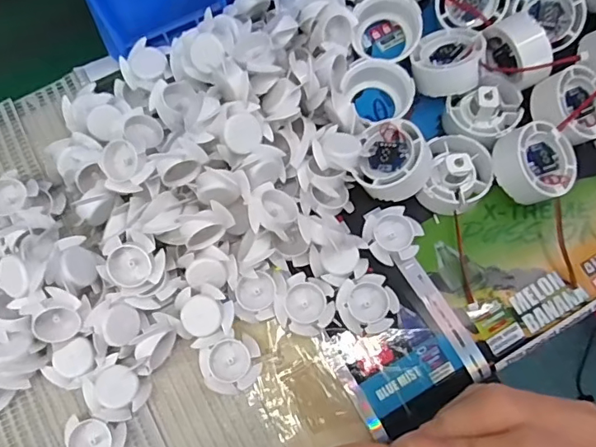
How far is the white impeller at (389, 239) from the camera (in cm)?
35.8
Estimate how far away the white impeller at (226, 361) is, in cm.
33.5
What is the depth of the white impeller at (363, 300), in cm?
34.2
